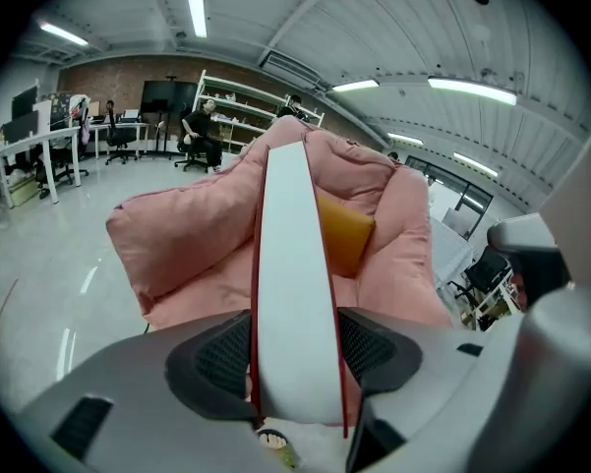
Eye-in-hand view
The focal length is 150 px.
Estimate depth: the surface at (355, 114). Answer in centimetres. Along the camera's viewing axis, the surface at (355, 114) is 375.6 centimetres out.
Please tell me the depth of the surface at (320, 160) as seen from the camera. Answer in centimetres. In this image, the depth of the surface at (320, 160) is roughly 51.6 centimetres.
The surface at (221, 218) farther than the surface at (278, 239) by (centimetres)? In this image, the surface at (221, 218) is behind the surface at (278, 239) by roughly 18.4 centimetres.
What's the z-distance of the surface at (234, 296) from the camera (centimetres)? In camera coordinates, the surface at (234, 296) has a depth of 27.4 centimetres.
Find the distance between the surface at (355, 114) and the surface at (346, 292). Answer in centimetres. The 3D distance between the surface at (355, 114) and the surface at (346, 292) comes to 555.3 centimetres.
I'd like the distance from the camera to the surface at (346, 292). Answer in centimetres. Measured from the camera, the surface at (346, 292) is 38.6 centimetres away.
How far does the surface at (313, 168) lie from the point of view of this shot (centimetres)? The estimated depth of the surface at (313, 168) from the camera is 52.6 centimetres.
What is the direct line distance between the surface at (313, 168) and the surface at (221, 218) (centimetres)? The actual distance between the surface at (313, 168) and the surface at (221, 218) is close to 39.1 centimetres.
